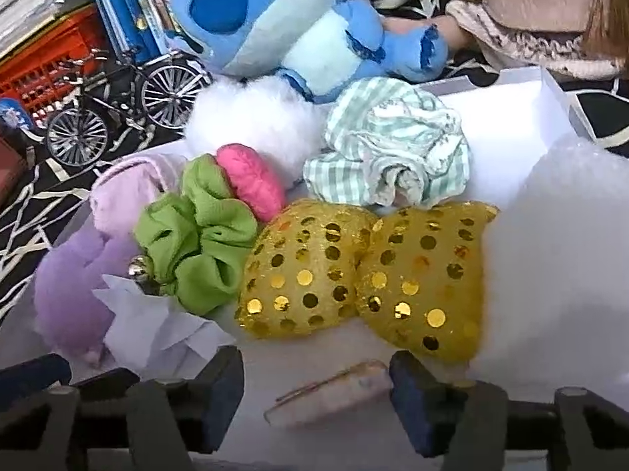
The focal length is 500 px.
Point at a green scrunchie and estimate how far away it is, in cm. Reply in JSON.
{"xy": [197, 233], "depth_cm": 23.9}
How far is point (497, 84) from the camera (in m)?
0.280
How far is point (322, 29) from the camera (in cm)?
32.7
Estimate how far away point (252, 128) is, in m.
0.257
